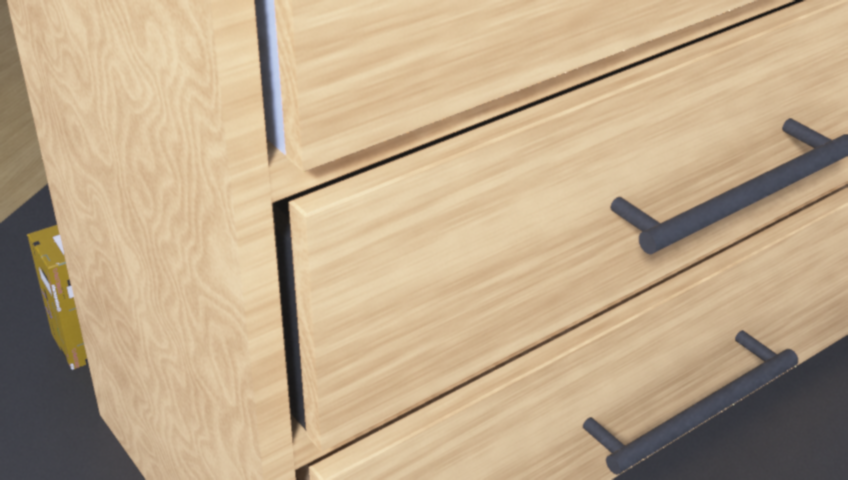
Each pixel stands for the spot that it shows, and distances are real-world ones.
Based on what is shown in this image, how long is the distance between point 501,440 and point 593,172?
0.151 m

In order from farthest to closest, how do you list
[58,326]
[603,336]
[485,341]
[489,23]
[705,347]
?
1. [58,326]
2. [705,347]
3. [603,336]
4. [485,341]
5. [489,23]

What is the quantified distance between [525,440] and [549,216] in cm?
14.1

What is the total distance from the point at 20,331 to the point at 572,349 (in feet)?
1.365

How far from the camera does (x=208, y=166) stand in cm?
42.6

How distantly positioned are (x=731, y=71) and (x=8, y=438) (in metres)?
0.484

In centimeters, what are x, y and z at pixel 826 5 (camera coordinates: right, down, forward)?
(19.6, -11.4, 57.0)

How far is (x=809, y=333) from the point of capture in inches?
29.38

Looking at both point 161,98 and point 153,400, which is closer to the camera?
point 161,98

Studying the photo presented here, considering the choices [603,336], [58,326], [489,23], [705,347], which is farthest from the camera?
[58,326]

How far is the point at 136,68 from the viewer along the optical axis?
0.452m

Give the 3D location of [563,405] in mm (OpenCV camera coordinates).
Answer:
(72, 86, 606)

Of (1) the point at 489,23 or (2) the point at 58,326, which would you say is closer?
(1) the point at 489,23

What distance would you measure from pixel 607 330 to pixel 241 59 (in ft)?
0.916

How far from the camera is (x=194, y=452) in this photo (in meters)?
0.586

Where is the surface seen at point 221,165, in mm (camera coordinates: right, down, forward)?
(-72, -26, 415)

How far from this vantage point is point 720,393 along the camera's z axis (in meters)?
0.642

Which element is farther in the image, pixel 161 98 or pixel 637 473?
pixel 637 473

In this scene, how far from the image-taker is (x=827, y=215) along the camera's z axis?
0.679 meters

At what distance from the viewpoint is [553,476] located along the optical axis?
2.090 ft

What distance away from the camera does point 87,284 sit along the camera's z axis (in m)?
0.645

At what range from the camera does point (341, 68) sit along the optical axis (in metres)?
0.402

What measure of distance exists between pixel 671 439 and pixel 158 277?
282 millimetres
